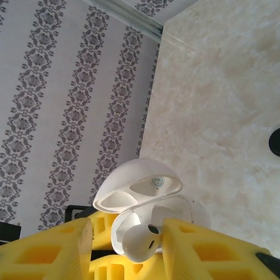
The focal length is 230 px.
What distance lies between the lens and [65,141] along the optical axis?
65.0 centimetres

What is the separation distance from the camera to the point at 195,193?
1.645 feet

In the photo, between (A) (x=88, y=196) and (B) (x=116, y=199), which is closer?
(B) (x=116, y=199)

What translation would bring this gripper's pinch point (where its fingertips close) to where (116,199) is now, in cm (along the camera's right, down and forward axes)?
(-0.7, -0.4, 3.1)

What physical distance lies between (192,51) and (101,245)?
583 millimetres

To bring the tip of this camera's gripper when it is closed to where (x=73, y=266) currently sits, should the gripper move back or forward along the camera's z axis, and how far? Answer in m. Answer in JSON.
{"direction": "back", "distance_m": 0.027}

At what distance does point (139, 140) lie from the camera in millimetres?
792

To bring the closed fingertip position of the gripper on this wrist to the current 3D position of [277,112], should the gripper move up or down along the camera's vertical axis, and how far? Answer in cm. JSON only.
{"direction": "up", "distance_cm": 8.2}

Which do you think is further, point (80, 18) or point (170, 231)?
point (80, 18)

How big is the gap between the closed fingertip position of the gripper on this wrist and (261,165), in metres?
0.37

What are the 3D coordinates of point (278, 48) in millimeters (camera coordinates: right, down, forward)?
(246, -162, 421)

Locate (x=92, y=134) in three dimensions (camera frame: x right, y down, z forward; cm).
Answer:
(-14.6, -1.7, 69.7)

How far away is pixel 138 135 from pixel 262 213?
477 millimetres

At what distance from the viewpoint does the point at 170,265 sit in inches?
3.19

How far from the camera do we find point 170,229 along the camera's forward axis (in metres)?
0.08

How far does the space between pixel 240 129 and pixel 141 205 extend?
383 millimetres

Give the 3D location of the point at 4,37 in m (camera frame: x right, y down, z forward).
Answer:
(-0.344, -0.261, 0.559)

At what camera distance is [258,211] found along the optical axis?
38.6cm

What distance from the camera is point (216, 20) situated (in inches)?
22.22

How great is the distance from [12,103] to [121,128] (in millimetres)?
328

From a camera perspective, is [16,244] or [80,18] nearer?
[16,244]

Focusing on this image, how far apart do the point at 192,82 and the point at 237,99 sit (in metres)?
0.15

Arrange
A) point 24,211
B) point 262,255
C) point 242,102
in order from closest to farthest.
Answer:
point 262,255
point 242,102
point 24,211

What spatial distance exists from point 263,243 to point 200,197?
144 millimetres

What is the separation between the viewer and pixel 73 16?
0.66 metres

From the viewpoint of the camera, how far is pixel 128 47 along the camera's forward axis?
762 mm

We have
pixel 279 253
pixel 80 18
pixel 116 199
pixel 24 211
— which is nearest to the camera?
pixel 116 199
